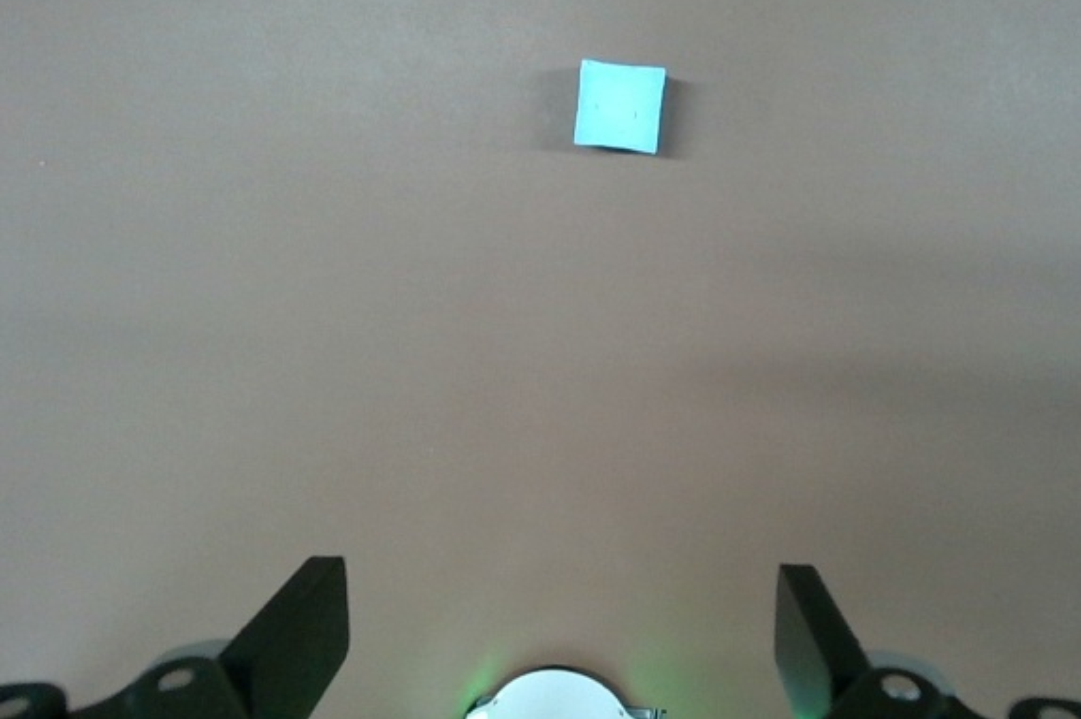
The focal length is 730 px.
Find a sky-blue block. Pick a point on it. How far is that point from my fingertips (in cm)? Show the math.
Where the fingertips would meet: pixel (562, 605), depth ≈ 16.4 cm
Sky-blue block: pixel (622, 106), depth ≈ 52.4 cm
Forward = object depth - fingertip depth = 52.4 - 16.4 = 36.0 cm
Right of the fingertips ≈ 2.0 cm
Down from the fingertips ≈ -22.3 cm
Total distance = √(forward² + right² + down²) = √(36.0² + 2.0² + (-22.3)²) = 42.4 cm
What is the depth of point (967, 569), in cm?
66.5
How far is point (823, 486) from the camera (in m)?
0.652
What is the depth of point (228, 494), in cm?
68.3
